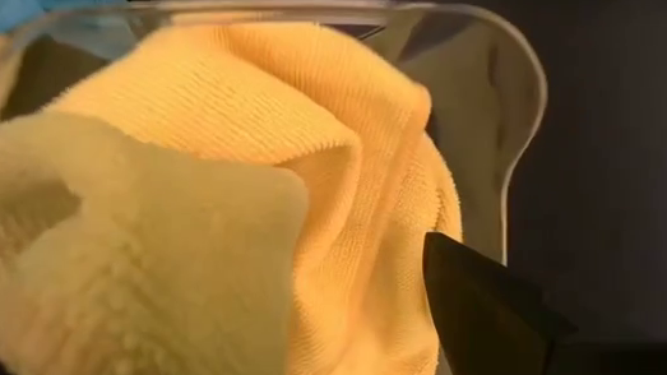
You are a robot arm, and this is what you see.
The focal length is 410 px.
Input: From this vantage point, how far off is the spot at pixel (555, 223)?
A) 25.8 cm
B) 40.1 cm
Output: A
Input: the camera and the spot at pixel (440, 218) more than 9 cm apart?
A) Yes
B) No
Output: A
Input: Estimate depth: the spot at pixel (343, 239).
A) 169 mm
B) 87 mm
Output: A
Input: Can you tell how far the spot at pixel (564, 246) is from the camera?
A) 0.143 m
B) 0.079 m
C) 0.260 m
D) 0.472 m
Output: C
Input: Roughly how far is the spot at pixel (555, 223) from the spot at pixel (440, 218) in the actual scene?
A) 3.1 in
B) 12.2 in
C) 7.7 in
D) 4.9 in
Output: D
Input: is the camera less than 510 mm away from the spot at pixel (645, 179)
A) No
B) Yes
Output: B
